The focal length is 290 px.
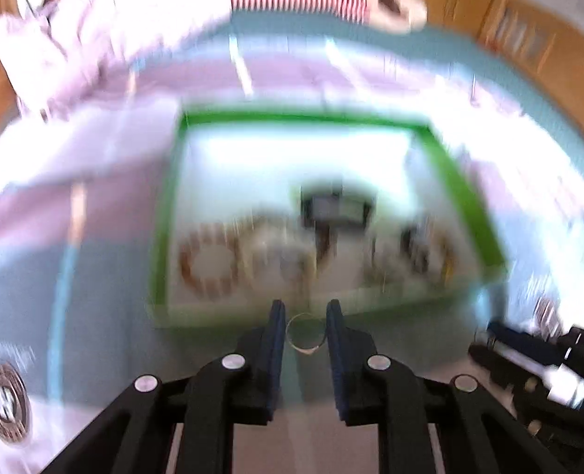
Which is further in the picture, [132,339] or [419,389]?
[132,339]

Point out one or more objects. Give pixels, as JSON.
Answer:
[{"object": "thin ring", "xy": [304, 335]}]

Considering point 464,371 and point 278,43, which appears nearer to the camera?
point 464,371

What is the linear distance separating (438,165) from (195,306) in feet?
0.934

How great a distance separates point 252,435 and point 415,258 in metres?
0.218

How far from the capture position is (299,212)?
28.0 centimetres

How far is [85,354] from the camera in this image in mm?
179

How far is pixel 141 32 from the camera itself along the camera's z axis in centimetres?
39.8

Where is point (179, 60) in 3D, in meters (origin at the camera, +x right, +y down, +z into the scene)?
(-0.222, -0.343, 0.451)

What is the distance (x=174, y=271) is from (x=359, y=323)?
0.155 meters

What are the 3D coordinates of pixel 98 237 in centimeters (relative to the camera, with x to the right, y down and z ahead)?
(-19.2, 0.0, 23.8)

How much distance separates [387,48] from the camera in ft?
2.083

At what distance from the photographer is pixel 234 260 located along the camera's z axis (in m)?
0.244

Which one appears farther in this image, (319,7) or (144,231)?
(319,7)

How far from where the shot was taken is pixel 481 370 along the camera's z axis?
0.679ft

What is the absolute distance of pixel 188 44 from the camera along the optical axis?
1.599ft

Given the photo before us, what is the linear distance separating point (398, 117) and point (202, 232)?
243 millimetres

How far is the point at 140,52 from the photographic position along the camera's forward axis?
16.24 inches
